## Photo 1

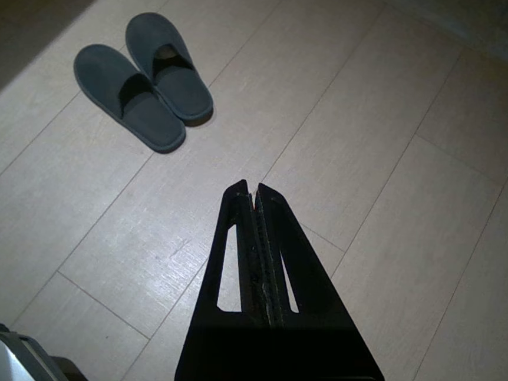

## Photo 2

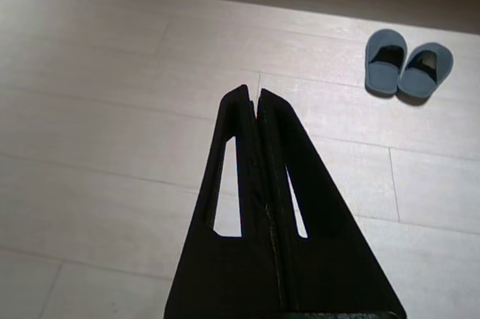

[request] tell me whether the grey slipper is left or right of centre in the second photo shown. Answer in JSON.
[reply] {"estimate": "right"}
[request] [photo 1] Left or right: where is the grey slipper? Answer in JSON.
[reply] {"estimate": "left"}
